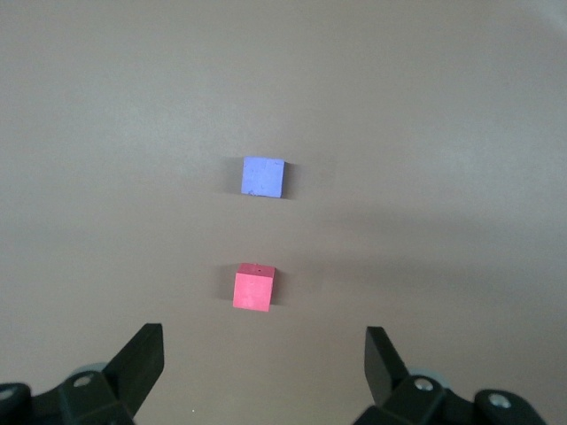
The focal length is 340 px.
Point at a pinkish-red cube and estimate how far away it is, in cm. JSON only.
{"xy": [254, 278], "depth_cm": 55.5}
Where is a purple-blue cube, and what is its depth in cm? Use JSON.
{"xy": [262, 173], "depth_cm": 53.0}
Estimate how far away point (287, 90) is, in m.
0.571
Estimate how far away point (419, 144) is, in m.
0.579
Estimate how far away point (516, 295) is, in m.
0.610
